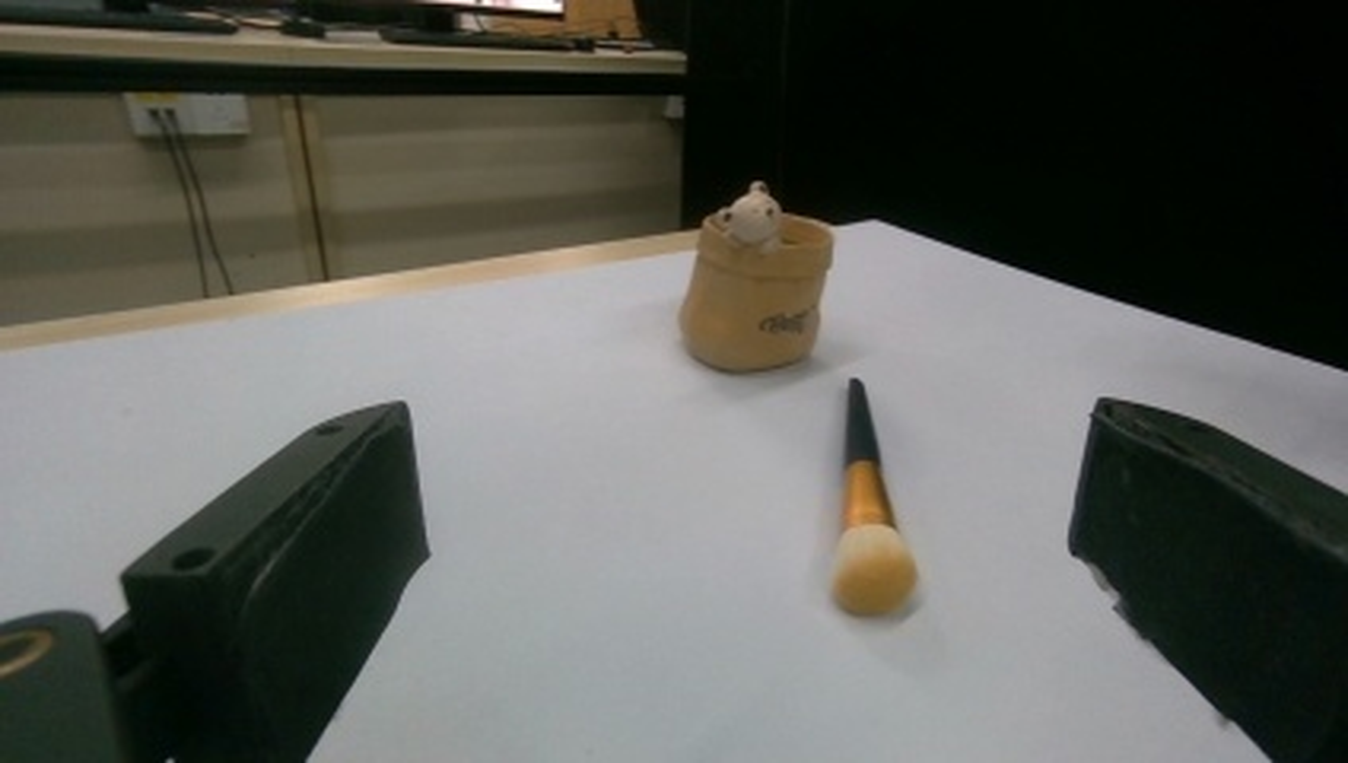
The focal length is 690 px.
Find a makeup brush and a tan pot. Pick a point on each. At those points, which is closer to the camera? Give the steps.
Makeup brush: pixel (879, 567), depth ~ 23.7 cm
Tan pot: pixel (755, 290), depth ~ 37.2 cm
Depths: 23.7 < 37.2
Closer: makeup brush
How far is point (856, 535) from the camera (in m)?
0.25
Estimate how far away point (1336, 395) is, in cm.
43.6
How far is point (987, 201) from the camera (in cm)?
107.7
